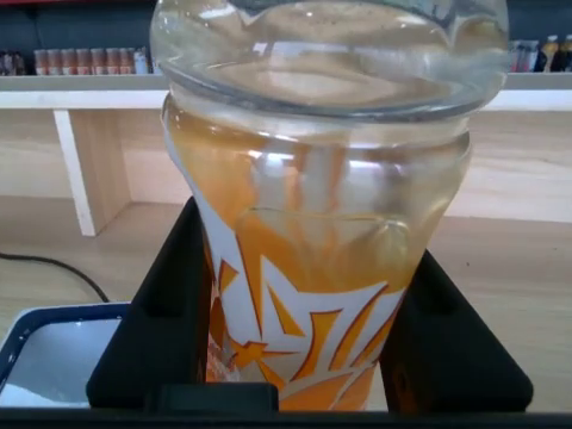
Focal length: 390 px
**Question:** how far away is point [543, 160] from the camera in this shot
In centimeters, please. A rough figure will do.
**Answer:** 44 cm

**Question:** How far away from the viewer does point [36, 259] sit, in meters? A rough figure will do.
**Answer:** 0.34 m

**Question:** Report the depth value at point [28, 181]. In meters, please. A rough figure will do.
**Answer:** 0.50 m

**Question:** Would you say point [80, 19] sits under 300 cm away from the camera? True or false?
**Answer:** True

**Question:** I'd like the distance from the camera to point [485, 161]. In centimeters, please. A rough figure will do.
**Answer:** 45 cm

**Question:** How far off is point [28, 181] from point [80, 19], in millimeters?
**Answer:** 1678 mm

